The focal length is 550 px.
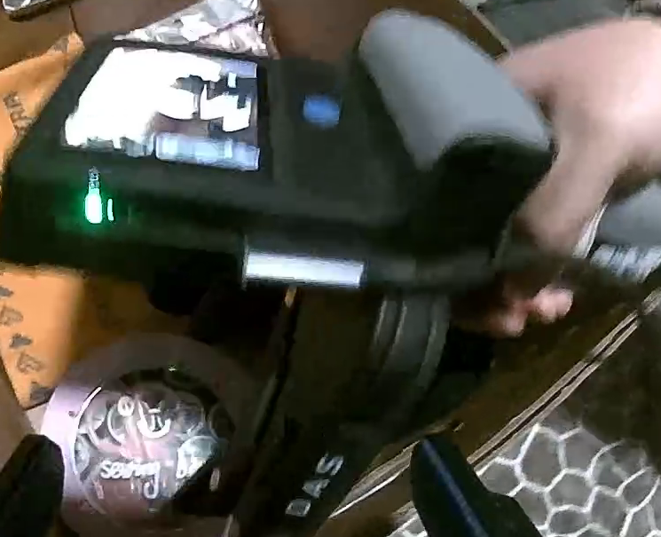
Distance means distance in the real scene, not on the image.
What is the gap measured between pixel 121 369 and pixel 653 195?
224mm

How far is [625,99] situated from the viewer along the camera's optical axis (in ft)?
0.39

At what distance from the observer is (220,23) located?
362 mm

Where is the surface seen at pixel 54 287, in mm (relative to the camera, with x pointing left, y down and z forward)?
(151, 9, 274)

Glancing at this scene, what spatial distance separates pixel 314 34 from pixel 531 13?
0.31 m

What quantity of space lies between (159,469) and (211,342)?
7.7 cm

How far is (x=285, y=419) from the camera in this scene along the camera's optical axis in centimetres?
13.7

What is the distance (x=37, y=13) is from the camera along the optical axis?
0.29 metres

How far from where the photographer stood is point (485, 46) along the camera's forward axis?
0.23 metres

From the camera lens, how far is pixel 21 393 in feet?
0.80

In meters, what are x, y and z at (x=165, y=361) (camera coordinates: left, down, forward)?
(0.074, 0.042, 0.236)

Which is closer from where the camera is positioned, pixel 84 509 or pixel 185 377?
pixel 84 509

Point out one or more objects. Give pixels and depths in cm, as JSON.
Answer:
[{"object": "round pink sewing box", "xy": [141, 460], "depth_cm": 21.7}]

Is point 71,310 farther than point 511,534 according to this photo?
Yes

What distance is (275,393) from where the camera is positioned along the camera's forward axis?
0.504 feet

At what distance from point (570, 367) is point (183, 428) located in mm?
163

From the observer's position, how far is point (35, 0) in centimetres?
27.6

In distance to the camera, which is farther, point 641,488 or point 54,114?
point 641,488
